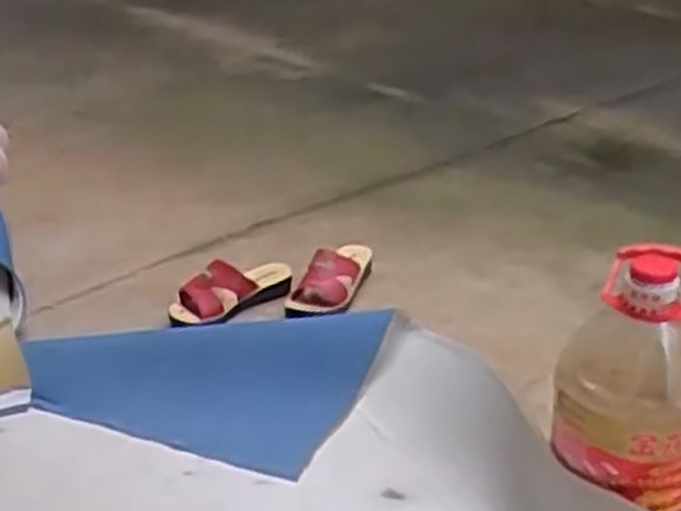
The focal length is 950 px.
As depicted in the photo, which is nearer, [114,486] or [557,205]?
[114,486]

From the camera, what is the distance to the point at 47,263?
1.662 metres

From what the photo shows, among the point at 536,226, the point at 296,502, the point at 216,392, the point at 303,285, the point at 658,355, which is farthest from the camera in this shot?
the point at 536,226

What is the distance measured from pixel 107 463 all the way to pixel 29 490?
102mm

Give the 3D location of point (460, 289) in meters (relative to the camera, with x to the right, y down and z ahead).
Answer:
(0.193, 0.057, 1.598)

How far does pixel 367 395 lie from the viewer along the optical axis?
127.6cm

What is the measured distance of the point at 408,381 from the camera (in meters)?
1.285

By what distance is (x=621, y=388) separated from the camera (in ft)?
3.065

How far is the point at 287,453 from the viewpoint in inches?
47.52

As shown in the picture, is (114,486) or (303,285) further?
(303,285)

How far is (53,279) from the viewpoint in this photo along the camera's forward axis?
64.13 inches

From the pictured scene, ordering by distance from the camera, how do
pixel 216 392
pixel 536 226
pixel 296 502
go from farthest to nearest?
pixel 536 226 > pixel 216 392 > pixel 296 502

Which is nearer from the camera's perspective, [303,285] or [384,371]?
[384,371]

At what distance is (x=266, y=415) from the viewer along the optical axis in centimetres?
125.6

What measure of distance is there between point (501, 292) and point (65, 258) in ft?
2.482

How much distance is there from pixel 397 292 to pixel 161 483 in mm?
584

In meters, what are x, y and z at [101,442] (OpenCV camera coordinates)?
(-0.318, 0.248, 1.227)

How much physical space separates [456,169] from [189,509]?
3.412 feet

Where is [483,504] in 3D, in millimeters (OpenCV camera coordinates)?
(158, 280, 1086)

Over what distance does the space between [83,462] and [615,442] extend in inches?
25.48

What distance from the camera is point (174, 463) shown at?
3.887ft

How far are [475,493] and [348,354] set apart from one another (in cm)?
30.4

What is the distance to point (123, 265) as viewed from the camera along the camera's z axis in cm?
162.0
